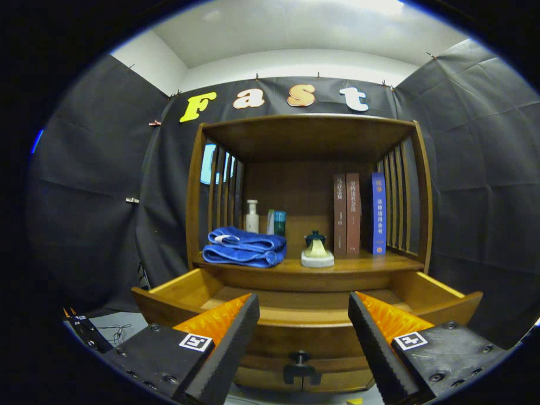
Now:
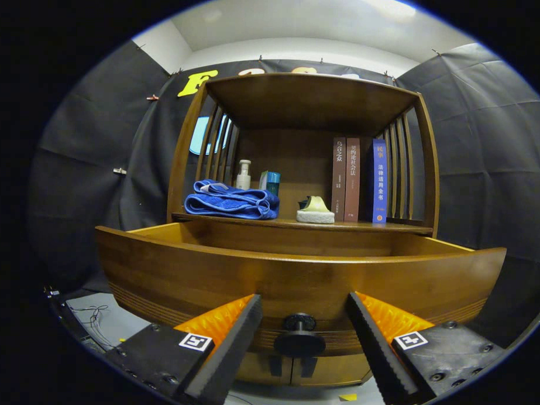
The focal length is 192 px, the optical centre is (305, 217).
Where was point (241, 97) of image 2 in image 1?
[241, 137]
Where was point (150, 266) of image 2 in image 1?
hidden
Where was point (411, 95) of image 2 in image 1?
[408, 125]
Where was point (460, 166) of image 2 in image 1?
[463, 181]
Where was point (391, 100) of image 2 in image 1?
[388, 132]
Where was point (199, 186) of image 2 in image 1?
[213, 237]
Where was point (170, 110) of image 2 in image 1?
[174, 137]
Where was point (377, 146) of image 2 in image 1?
[375, 180]
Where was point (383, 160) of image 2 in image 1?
[382, 194]
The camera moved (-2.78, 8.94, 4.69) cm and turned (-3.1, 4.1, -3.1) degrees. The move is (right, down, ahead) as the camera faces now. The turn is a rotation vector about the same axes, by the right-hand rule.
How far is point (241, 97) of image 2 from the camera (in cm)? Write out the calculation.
Match in image 1: (241, 137)
Lens distortion: too large to triangulate
Depth ≈ 40.7 cm
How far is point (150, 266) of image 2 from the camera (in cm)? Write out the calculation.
Match in image 1: hidden, so can't triangulate
Depth ≈ 13.0 cm
